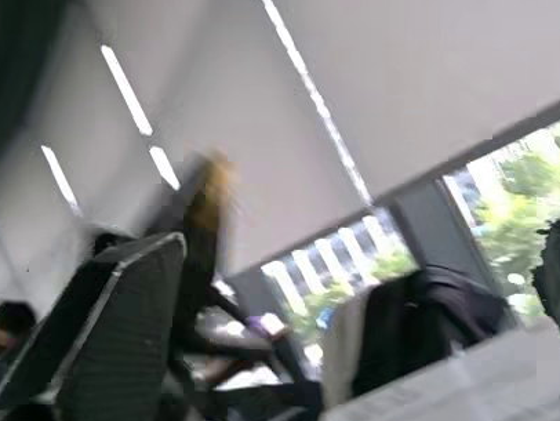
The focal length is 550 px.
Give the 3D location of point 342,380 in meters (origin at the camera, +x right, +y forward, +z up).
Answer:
(0.115, 0.993, -0.309)

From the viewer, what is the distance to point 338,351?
3.347 feet

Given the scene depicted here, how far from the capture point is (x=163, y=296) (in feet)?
0.306

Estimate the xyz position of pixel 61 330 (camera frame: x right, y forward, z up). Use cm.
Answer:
(-2.7, 6.9, -1.5)

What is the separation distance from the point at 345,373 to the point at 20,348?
97.7 centimetres

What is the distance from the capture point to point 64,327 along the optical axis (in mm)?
69

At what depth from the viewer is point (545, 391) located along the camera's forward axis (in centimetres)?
22.8

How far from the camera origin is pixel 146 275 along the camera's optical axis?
85mm

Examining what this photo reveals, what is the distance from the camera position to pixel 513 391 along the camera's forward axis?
0.798ft

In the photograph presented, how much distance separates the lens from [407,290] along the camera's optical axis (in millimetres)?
966

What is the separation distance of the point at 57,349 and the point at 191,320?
0.173m

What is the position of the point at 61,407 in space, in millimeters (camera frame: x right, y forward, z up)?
(-24, 61, -22)

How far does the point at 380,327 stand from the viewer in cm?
97.1

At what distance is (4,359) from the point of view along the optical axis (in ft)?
0.227
